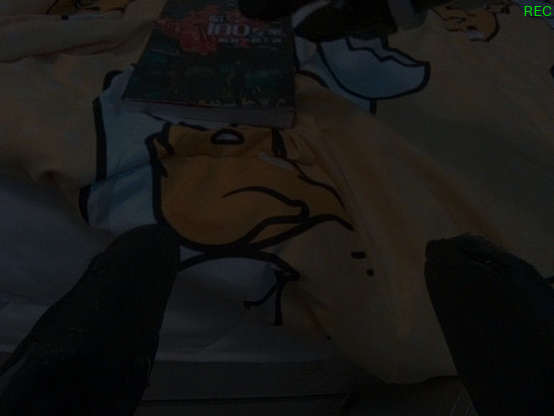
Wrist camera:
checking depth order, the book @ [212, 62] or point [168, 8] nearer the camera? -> the book @ [212, 62]
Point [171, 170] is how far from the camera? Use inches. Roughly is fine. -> 10 inches
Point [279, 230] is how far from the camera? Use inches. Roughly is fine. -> 10 inches
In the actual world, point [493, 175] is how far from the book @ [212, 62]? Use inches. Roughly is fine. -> 10 inches
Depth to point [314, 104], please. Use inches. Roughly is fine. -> 13 inches
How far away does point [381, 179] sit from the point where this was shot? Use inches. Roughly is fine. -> 12 inches
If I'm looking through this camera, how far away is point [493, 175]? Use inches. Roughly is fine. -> 13 inches
